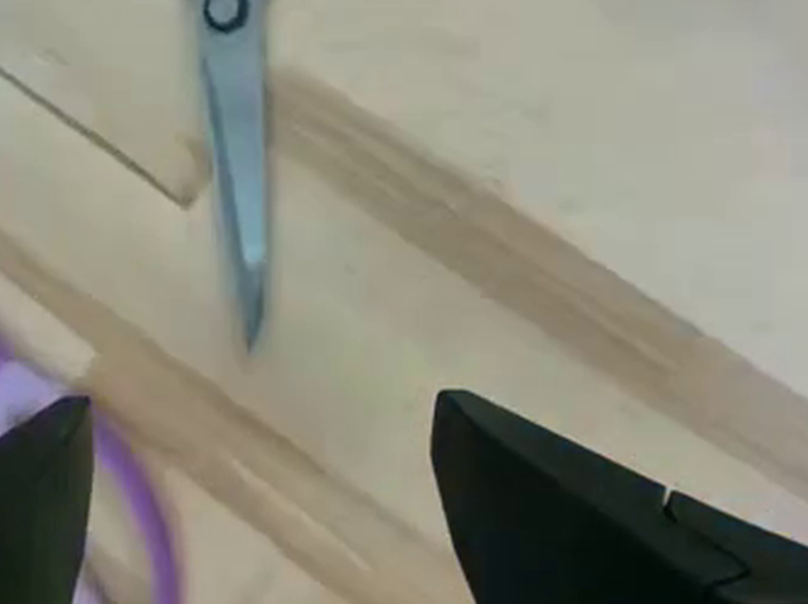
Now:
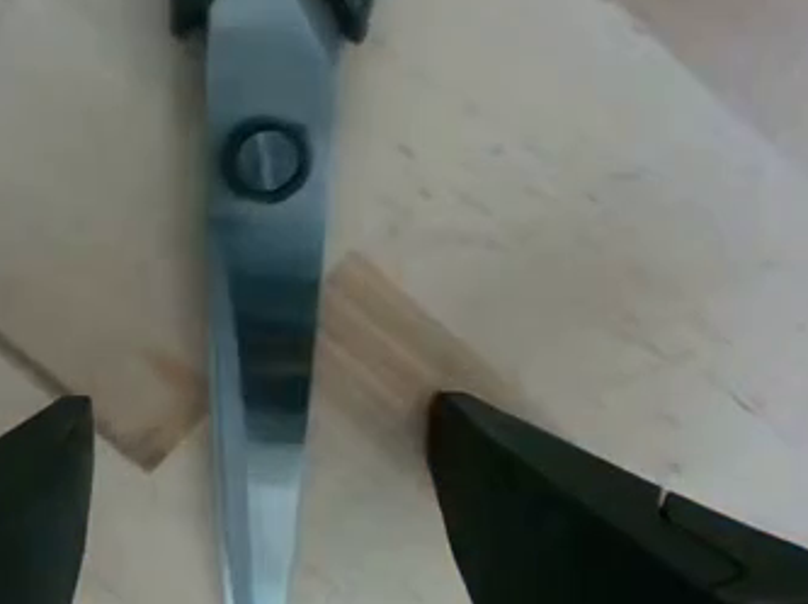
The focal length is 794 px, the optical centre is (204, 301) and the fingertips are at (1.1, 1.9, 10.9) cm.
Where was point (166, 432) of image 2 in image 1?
[194, 186]
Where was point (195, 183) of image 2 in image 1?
[194, 39]
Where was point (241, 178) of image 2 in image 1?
[213, 25]
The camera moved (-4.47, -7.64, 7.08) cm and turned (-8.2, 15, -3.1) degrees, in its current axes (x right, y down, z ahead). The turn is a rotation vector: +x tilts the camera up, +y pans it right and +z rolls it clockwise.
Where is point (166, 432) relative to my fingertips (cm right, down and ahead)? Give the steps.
In image 1: (194, 186)
Lens distortion: small
With the camera's turn undone = (194, 186) rotated by (8.2, -15, 3.1) degrees = (-14, 53)
Shift in y = 53 - 432 = -379 px
Pixels from centre = 53 - 301 = -248 px
Depth = (focal length * move down - pixels from centre * move ahead) / shift = (794 * (-7.64) - (-248) * 7.08) / (-379) = (-6066.16 - (-1755.84)) / (-379) = -4310.32 / (-379) = 11.4 cm
Right of the camera = (x - centre x) * depth / focal length = (166 - 204) * 11.4 / 794 = -0.5 cm
Down from the camera = (y - centre y) * depth / focal length = (432 - 301) * 11.4 / 794 = 1.9 cm
Offset = (right, down, depth) - fingertips = (-0.5, 1.9, 11.4) - (1.1, 1.9, 10.9) = (-1.6, 0.0, 0.5) cm
Would the fingertips close on that exact spot? yes
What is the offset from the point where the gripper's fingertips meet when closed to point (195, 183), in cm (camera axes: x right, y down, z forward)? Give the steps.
In image 1: (194, 39)
Lens distortion: small
With the camera's turn undone = (194, 39) rotated by (8.2, -15, 3.1) degrees = (-8, -114)
Shift in y = -114 - 183 = -297 px
Pixels from centre = -114 - 301 = -415 px
Depth = (focal length * move down - pixels from centre * move ahead) / shift = (794 * (-7.64) - (-415) * 7.08) / (-297) = (-6066.16 - (-2938.2)) / (-297) = -3127.96 / (-297) = 10.5 cm
Right of the camera = (x - centre x) * depth / focal length = (195 - 204) * 10.5 / 794 = -0.1 cm
Down from the camera = (y - centre y) * depth / focal length = (183 - 301) * 10.5 / 794 = -1.6 cm
Offset = (right, down, depth) - fingertips = (-0.1, -1.6, 10.5) - (1.1, 1.9, 10.9) = (-1.2, -3.5, -0.4) cm
Would the fingertips close on that exact spot? no
